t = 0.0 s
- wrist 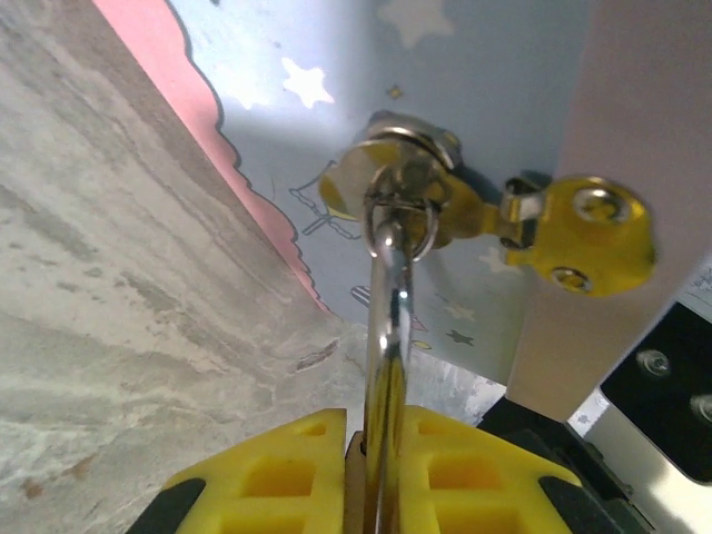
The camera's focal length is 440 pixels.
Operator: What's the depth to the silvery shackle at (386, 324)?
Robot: 6.6 centimeters
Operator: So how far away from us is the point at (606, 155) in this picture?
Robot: 4.6 centimeters
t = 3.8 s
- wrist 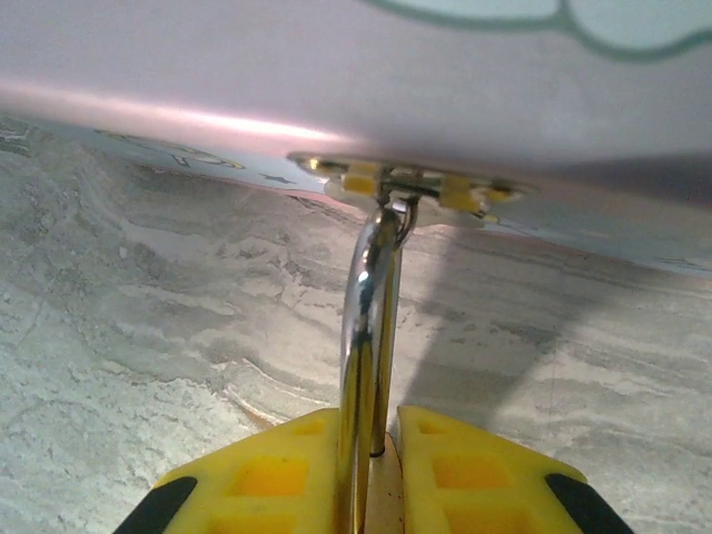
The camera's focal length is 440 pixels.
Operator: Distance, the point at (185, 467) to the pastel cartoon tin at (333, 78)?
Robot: 6.0 centimeters
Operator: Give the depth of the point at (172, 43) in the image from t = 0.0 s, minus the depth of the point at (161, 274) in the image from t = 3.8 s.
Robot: -5.3 centimeters
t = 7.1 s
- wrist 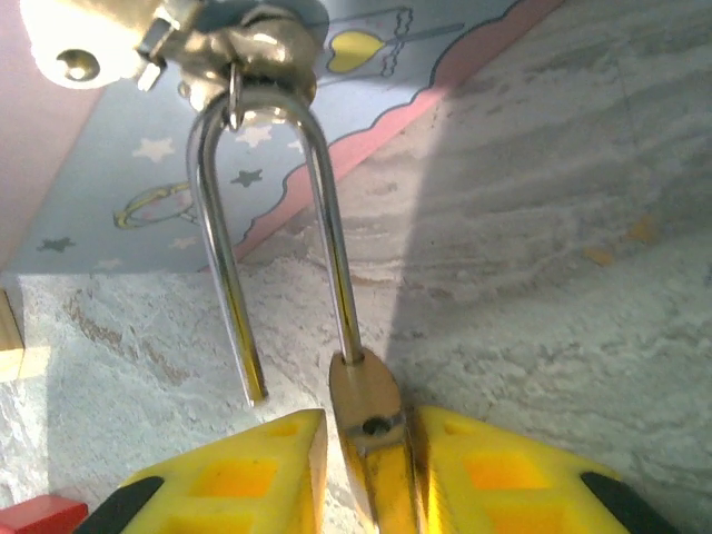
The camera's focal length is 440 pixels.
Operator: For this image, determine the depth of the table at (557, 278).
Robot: 7.6 centimeters
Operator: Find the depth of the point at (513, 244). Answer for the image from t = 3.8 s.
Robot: 10.3 centimeters
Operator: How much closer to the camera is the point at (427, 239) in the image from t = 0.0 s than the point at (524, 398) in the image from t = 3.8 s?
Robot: 3.6 centimeters
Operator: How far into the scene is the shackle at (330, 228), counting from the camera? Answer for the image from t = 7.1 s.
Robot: 7.8 centimeters
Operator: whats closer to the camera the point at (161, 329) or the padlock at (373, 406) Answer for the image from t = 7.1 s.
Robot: the padlock at (373, 406)
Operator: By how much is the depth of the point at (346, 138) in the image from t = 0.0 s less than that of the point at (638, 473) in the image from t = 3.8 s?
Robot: 3.4 centimeters
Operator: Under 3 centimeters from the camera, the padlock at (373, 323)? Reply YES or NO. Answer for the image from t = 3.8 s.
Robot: NO
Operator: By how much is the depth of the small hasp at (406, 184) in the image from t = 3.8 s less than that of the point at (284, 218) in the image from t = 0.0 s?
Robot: 3.1 centimeters
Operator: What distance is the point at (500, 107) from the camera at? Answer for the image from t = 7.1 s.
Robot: 8.3 centimeters
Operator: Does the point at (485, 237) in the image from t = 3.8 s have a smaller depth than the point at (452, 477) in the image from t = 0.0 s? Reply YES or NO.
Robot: NO
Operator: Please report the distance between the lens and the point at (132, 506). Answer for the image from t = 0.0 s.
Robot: 9.8 centimeters
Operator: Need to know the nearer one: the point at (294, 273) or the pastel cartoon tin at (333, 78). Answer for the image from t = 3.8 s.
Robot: the pastel cartoon tin at (333, 78)
